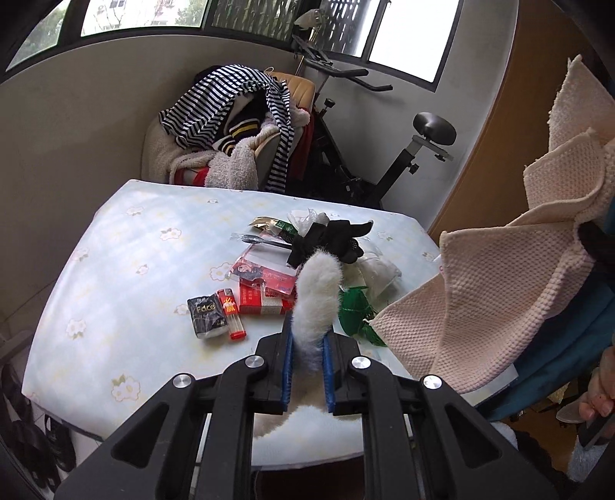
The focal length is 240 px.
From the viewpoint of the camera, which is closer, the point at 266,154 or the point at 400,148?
the point at 266,154

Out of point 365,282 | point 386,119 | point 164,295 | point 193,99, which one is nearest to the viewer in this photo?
point 164,295

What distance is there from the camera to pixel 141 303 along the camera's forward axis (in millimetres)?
289

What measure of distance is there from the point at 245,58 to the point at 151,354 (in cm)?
134.0

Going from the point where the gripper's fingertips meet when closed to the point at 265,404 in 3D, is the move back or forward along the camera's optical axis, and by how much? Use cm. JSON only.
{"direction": "back", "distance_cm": 6.5}

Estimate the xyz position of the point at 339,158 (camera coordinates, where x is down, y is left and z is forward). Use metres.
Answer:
(-0.486, -0.170, 1.103)

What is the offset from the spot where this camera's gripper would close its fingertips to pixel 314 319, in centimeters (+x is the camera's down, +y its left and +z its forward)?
(-0.7, -0.4, -2.9)

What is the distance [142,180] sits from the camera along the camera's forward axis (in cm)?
82.5

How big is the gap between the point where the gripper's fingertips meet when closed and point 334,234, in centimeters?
22.4

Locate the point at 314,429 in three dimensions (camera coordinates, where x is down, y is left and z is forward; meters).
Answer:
(0.210, -0.011, 0.230)

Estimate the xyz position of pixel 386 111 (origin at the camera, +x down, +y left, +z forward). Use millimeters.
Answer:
(-782, -437, 1058)

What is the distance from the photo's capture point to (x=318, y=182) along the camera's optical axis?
117.8cm

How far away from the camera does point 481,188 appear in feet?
1.773

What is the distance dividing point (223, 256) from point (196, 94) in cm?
73.3

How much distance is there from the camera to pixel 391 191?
1.264m

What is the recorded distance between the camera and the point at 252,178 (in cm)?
68.0

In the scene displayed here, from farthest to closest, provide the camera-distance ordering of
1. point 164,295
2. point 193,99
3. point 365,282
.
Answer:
point 193,99 → point 365,282 → point 164,295

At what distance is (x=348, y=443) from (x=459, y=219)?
2.248 ft

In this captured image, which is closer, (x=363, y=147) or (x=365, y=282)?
(x=365, y=282)

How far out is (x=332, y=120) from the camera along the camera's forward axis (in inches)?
49.78

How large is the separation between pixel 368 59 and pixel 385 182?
2.913 feet

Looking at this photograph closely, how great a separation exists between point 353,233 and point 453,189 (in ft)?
1.631

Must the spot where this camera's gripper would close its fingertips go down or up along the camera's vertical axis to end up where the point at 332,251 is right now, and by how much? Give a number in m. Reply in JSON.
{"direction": "up", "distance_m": 0.041}

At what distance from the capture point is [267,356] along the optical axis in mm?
87

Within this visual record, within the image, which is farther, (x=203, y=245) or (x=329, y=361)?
(x=203, y=245)

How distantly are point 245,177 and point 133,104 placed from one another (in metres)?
0.651

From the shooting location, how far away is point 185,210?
472 mm
